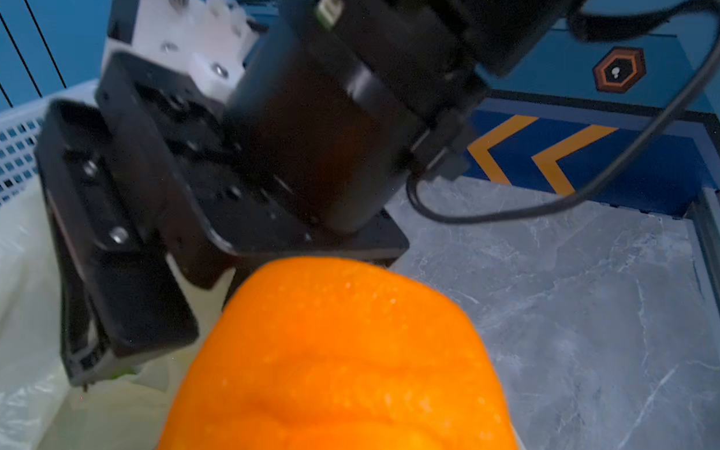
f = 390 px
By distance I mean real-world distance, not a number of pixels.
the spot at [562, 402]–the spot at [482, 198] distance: 24 cm
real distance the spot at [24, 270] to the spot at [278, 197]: 9 cm
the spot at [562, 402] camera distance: 28 cm
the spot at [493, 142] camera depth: 55 cm
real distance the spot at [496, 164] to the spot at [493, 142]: 3 cm
